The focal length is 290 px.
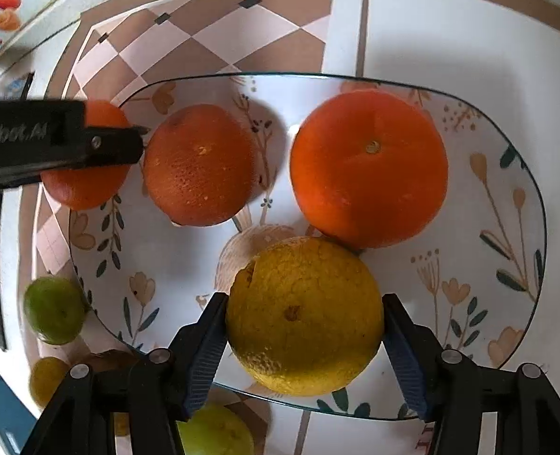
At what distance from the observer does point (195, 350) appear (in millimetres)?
79

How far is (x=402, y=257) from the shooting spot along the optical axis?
0.440 feet

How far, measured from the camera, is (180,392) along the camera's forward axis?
0.06m

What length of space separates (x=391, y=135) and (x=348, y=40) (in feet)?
0.35

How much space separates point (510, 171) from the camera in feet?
0.34

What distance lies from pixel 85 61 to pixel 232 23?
17.6 centimetres

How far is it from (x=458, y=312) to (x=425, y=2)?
20.2cm

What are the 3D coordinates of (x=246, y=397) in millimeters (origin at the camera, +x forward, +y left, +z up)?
(161, 23, -107)

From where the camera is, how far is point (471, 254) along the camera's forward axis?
12.3cm

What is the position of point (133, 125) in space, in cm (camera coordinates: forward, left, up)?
(16.4, 9.7, 6.6)

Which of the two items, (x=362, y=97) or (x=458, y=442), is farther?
(x=362, y=97)

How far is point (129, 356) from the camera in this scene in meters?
0.17

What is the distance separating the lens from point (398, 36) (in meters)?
0.14

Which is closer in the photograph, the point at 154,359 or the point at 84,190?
the point at 154,359

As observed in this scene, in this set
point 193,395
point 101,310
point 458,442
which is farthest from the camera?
point 101,310

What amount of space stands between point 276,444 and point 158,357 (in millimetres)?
138

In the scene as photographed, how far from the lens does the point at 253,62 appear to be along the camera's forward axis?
0.544 ft

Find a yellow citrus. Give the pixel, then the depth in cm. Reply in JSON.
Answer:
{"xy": [304, 316], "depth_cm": 8.7}

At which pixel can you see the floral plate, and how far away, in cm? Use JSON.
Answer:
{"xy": [518, 262], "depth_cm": 10.6}
